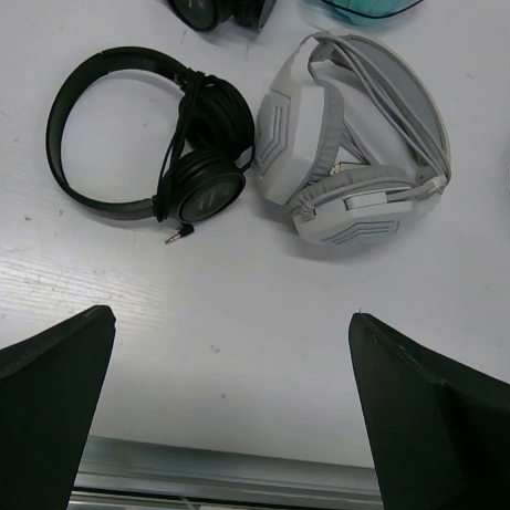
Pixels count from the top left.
[request] Would the earcup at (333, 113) have to move left to line up with the gripper? (Y/N)
[reply] Y
[request] Does the headphones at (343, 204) need to be pushed right or left to be horizontally centred in the photo?
[reply] Left
[request] Direction in the image for moving the headphones to the earcup? Answer up or down.
[reply] Up
